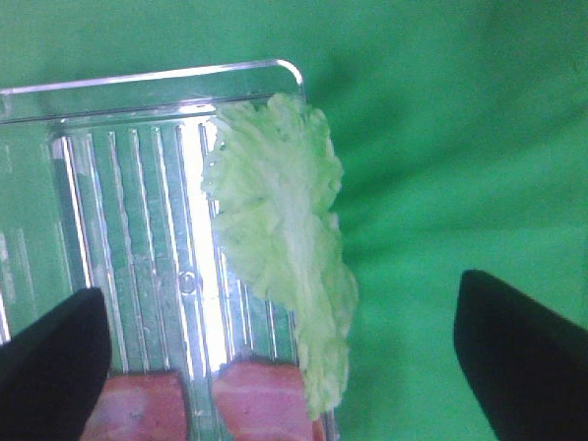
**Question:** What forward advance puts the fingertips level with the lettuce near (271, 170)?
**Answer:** 70 millimetres from the fingertips.

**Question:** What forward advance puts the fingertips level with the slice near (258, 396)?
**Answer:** 84 millimetres from the fingertips.

